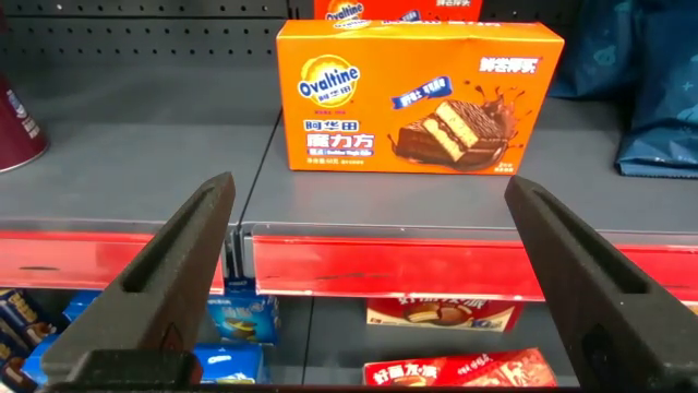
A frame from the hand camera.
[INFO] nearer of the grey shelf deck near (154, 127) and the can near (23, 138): can
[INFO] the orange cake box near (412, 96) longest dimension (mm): 176
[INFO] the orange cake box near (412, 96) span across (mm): 105
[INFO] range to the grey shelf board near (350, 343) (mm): 629
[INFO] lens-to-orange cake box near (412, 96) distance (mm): 240
